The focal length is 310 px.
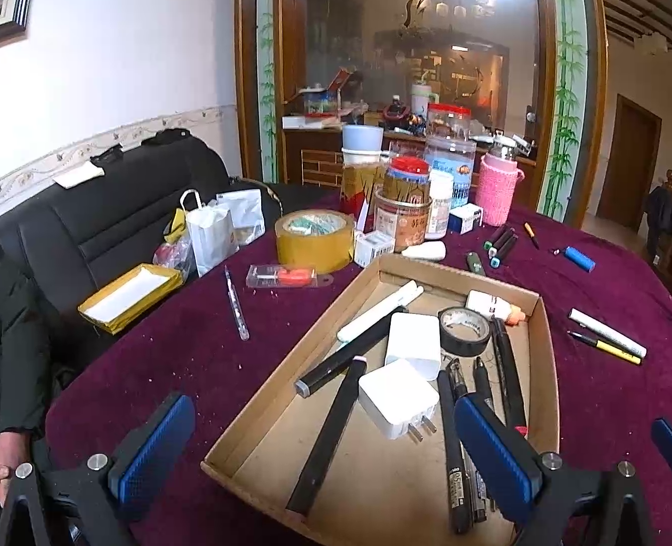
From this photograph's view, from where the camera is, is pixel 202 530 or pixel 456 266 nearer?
pixel 202 530

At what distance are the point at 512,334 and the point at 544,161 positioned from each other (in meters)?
1.161

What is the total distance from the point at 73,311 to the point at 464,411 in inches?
42.65

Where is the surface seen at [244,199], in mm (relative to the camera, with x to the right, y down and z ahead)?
(-344, -287, 1124)

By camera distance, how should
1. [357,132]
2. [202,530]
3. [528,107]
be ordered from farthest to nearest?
[528,107], [357,132], [202,530]

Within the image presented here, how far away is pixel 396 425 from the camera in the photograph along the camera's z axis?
189 millimetres

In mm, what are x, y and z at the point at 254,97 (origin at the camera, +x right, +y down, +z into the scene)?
(-442, -1001, 1503)

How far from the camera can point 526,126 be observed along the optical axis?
43.90 inches

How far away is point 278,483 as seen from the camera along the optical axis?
17.2cm

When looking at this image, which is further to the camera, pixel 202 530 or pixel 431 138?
pixel 431 138

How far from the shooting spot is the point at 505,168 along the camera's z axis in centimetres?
51.8

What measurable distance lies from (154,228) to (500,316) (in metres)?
1.187

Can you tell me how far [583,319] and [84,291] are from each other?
1246 mm

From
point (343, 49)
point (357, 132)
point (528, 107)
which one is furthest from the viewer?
point (343, 49)

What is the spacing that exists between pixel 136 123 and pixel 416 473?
161.5 cm

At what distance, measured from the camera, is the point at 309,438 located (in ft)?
0.671

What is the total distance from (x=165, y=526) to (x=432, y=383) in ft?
0.788

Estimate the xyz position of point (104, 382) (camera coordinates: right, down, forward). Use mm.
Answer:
(-231, 103, 230)

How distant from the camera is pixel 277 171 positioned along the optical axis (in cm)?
172.9

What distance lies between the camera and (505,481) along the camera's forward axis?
6.2 cm

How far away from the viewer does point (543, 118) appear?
968 millimetres

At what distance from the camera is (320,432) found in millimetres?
196

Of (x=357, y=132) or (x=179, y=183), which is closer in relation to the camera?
(x=357, y=132)
